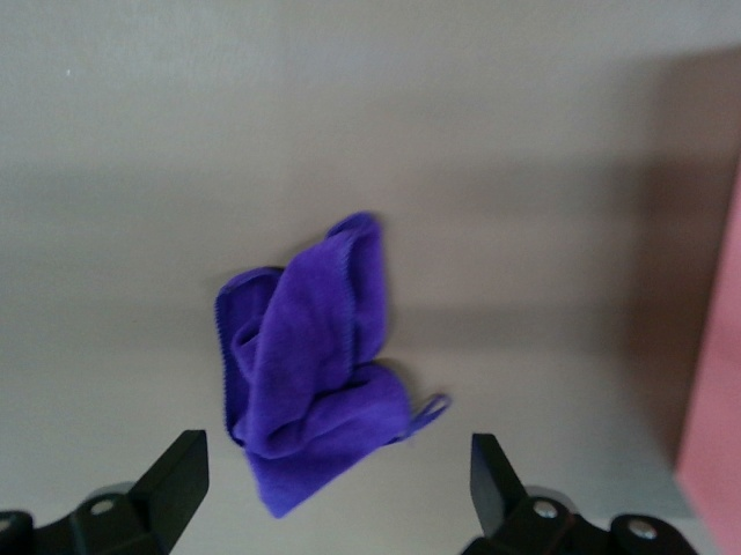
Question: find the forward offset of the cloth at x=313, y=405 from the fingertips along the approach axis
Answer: Approximately 4 inches.

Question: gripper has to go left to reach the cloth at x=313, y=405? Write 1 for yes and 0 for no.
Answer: 1

